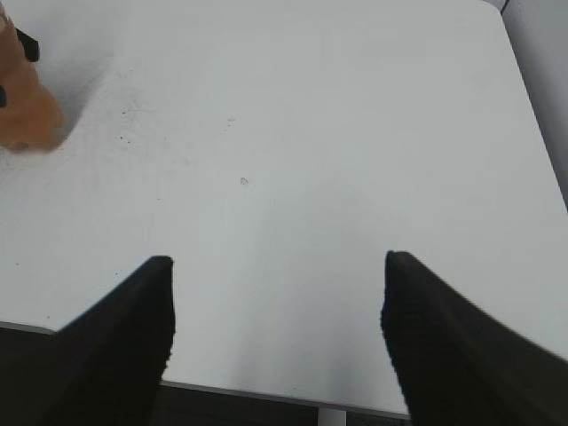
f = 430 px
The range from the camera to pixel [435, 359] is 87 millimetres.
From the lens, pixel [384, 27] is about 587 millimetres away.
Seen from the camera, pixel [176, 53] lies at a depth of 515 millimetres.
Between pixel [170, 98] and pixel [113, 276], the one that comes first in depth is pixel [113, 276].
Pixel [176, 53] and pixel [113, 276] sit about 286 millimetres from each other.
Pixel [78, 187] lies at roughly 392 millimetres from the camera.
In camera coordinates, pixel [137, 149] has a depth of 425 millimetres.
